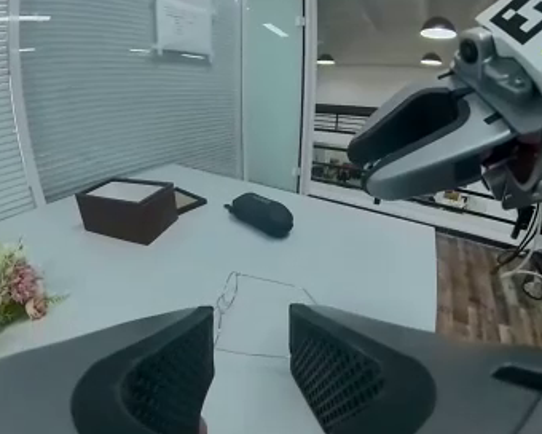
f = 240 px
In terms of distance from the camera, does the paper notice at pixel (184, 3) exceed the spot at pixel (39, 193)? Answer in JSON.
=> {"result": true}
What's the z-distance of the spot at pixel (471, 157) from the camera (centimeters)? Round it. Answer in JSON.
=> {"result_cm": 12}
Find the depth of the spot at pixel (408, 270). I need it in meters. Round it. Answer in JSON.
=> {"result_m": 0.42}
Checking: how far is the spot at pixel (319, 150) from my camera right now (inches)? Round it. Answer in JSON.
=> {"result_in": 115}
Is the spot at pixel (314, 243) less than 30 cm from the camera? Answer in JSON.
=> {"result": false}
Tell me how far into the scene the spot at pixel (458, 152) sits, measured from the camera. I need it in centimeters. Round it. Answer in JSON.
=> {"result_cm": 12}
